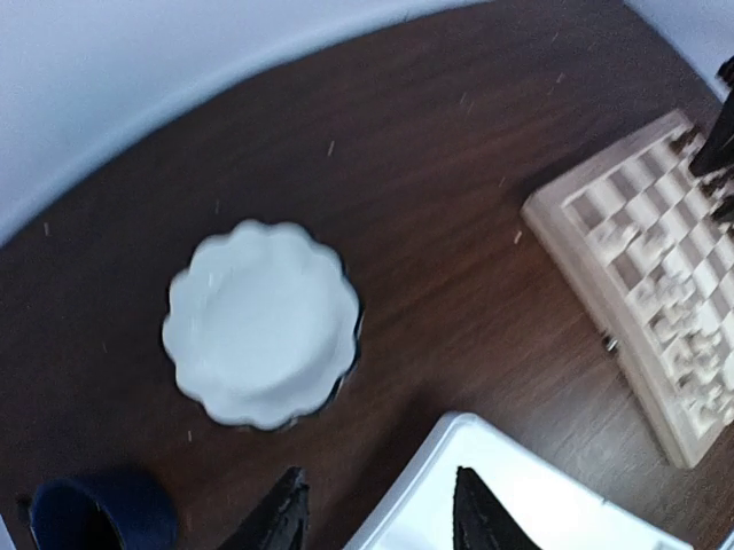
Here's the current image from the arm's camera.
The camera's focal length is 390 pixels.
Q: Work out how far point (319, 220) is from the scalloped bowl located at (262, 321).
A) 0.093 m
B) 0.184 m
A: A
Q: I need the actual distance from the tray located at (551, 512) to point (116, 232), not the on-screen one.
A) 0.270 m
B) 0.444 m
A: B
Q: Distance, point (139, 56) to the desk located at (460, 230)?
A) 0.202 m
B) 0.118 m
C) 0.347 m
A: C
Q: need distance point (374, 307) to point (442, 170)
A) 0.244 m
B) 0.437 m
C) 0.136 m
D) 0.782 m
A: C
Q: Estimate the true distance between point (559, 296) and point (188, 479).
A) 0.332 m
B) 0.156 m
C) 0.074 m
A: A
